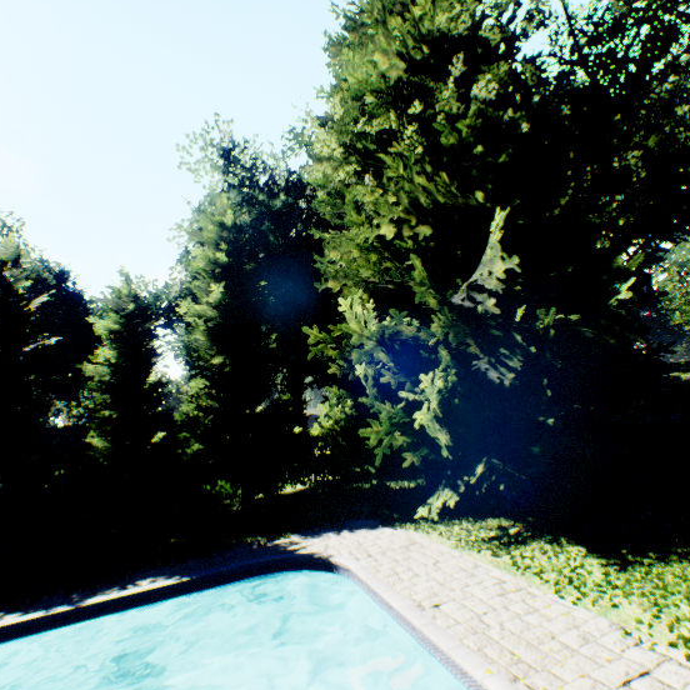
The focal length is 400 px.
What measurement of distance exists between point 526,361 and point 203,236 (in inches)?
709

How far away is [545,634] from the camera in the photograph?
22.1 feet

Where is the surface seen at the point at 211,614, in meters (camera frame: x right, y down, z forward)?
(-3.67, 7.34, 11.27)

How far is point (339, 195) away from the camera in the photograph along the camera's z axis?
19.6m

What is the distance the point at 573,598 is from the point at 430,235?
11782mm

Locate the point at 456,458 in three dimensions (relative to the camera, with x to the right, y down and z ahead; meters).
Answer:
(3.52, 3.53, 13.01)

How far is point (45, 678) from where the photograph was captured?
9.83m

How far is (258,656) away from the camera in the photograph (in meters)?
10.9

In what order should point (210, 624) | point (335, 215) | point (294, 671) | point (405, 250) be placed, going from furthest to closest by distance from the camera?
point (335, 215), point (405, 250), point (210, 624), point (294, 671)

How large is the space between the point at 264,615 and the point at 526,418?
31.5 feet

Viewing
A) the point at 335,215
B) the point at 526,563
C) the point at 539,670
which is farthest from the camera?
the point at 335,215

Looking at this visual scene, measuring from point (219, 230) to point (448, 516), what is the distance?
18.6 metres

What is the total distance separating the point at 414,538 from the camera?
1224 cm

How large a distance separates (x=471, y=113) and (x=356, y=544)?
13.5 meters

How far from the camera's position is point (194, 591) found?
1122cm

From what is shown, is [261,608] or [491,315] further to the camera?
[491,315]

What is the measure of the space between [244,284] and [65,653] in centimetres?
1542

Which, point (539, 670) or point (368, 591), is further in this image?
point (368, 591)

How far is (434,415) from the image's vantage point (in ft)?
42.5

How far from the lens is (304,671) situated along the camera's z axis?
998 cm

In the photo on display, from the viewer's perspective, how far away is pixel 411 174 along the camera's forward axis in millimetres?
12353

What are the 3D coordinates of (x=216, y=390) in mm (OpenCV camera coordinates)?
(-6077, 2098, 18850)

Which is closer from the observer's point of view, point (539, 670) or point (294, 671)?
point (539, 670)
